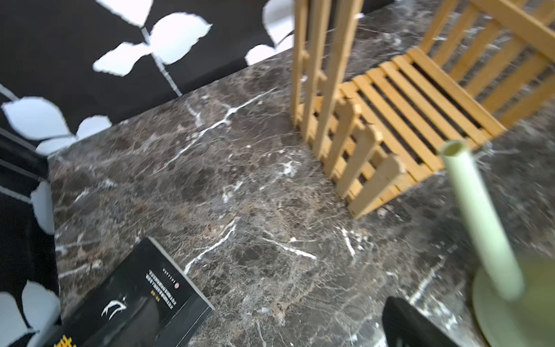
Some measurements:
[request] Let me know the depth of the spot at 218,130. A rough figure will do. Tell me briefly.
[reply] It's about 45 centimetres away.
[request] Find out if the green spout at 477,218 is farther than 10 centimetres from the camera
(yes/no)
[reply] yes
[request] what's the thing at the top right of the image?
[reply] It's a slatted wooden rack, like a dish rack.
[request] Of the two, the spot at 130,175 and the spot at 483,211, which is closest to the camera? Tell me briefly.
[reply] The nearer one is the spot at 483,211.
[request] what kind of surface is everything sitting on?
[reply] It's a dark grey-brown marble-look surface with white veins.
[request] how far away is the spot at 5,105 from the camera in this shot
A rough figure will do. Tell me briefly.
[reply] 35 centimetres or so.
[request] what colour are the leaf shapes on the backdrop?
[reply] White
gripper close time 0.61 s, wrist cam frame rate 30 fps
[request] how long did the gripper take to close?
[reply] The gripper took 0.61 s to close.
